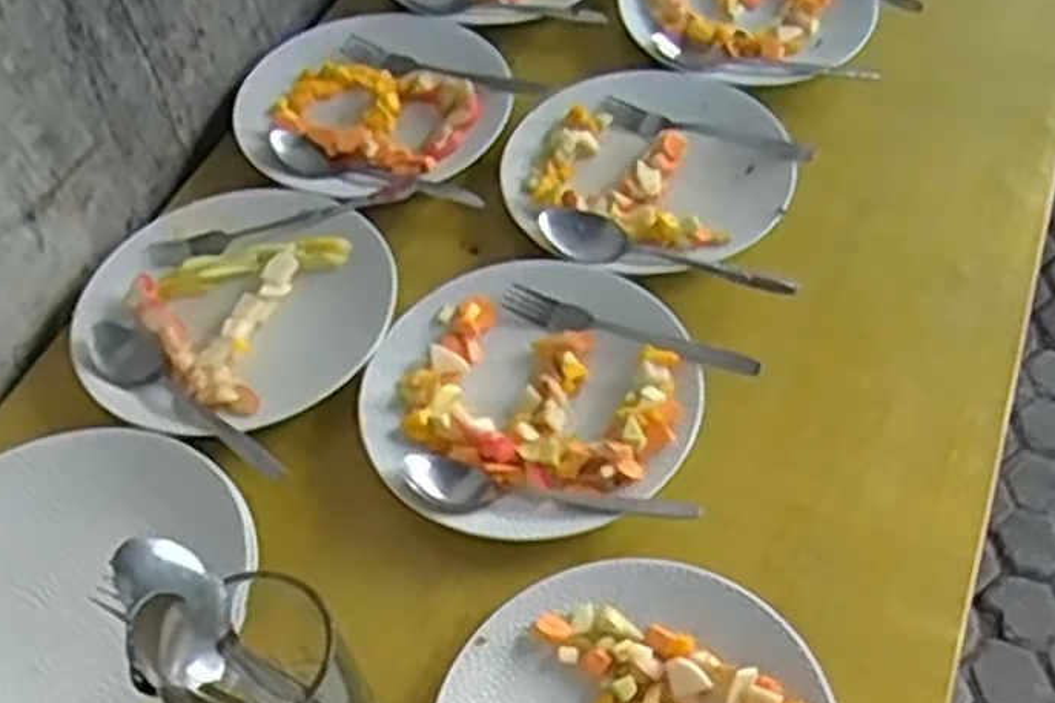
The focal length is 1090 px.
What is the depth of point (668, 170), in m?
0.76
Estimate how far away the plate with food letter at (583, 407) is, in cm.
66.4
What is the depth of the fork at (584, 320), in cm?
68.9
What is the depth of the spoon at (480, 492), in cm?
61.2
